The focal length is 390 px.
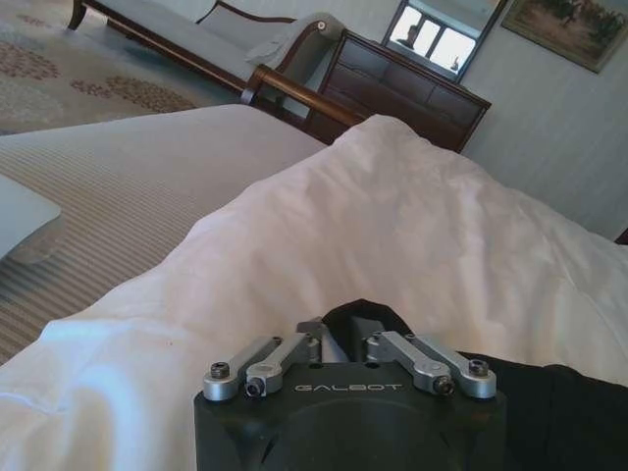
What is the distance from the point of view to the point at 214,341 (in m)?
0.173

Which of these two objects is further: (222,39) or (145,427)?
(222,39)

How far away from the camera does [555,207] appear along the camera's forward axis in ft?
10.613

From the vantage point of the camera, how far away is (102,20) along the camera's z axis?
11.367 ft

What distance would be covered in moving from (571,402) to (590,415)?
21mm

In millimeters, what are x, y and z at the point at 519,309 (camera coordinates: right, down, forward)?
(236, 80, 449)

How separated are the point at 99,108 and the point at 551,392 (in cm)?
225.7

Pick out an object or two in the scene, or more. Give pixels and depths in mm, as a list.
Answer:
- duvet (392, 217): 516 mm

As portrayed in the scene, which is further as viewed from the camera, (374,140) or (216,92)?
(216,92)

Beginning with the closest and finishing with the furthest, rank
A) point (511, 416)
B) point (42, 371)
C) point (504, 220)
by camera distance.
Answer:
1. point (42, 371)
2. point (511, 416)
3. point (504, 220)

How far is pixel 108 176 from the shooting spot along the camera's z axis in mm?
626

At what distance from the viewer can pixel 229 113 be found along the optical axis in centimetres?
125.2

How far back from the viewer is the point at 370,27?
10.078 feet

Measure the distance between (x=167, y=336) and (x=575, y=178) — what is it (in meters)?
3.709

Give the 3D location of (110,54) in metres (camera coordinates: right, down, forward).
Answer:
(-1.495, -1.357, 2.790)

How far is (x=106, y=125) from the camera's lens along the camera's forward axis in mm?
778

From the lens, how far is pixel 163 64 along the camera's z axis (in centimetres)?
318.7

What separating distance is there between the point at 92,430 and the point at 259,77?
1532mm
